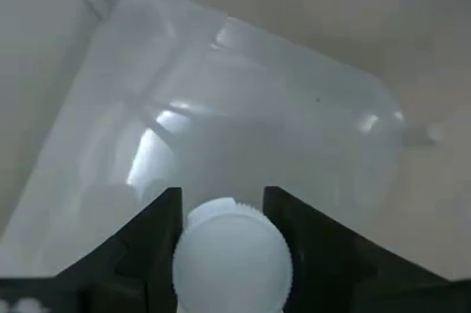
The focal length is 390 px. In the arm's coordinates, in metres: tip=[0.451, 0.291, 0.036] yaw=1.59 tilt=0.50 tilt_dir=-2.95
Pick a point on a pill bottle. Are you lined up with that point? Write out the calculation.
Pill bottle: at (231, 266)
Going straight down, the gripper lands at: (228, 206)
Gap right in the picture: about 0.001 m
Gap up in the picture: about -0.012 m
Picture right, in the arm's axes = (cos(yaw), sin(yaw)) = (cos(1.59), sin(1.59)) = (-0.019, 1.000)
Picture up, in the arm's axes = (-sin(yaw), cos(yaw)) = (-1.000, -0.019)
Move = gap right * picture right + gap up * picture up = 0.001 * (-0.019, 1.000) + (-0.012) * (-1.000, -0.019) = (0.012, 0.001) m
Goal = tip + move = (0.451, 0.291) + (0.012, 0.001) = (0.463, 0.292) m
Length of the move = sqrt(0.012^2 + 0.001^2) = 0.012 m
Lined up (within 0.02 m)? 0.012 < 0.02, so yes
